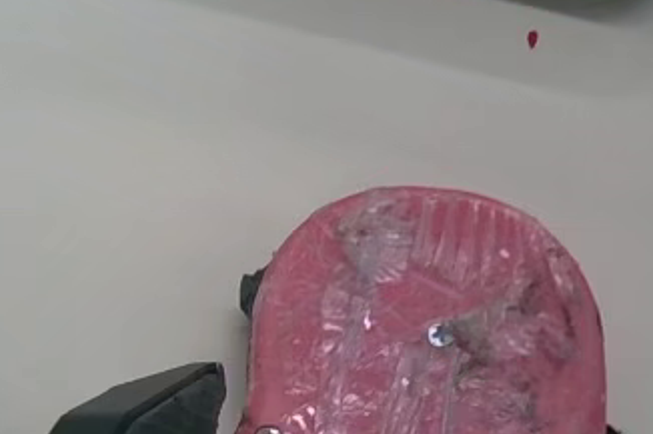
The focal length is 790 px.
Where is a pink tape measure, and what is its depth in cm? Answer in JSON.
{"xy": [425, 371], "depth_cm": 11.6}
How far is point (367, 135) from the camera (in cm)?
14.8
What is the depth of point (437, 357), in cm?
11.7
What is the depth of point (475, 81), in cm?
15.6
